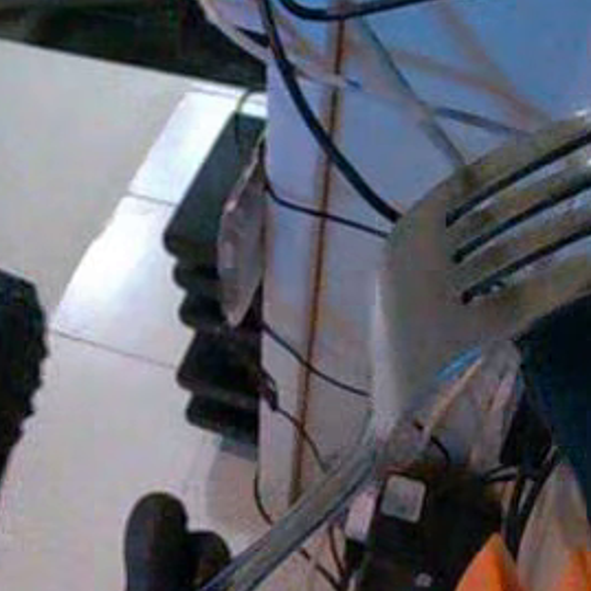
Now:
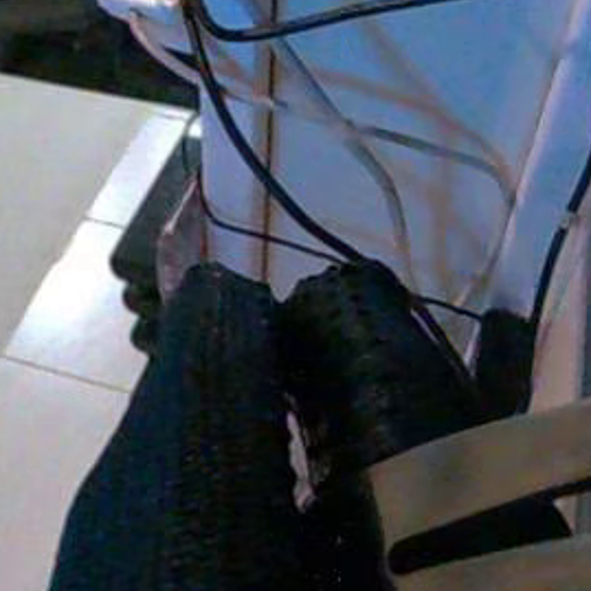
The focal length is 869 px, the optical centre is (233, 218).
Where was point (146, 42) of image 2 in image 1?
[215, 20]
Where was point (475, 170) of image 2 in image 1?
hidden
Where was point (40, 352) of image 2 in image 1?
[82, 327]
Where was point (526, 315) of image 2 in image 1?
hidden
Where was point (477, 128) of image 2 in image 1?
[548, 109]
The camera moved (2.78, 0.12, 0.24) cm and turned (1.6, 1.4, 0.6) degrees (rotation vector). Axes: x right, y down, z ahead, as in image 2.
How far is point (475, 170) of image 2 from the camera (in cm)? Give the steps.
In image 1: hidden, so can't triangulate
Estimated depth ≈ 52.8 cm
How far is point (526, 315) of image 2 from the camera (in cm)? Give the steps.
In image 1: hidden, so can't triangulate
Estimated depth ≈ 56.4 cm
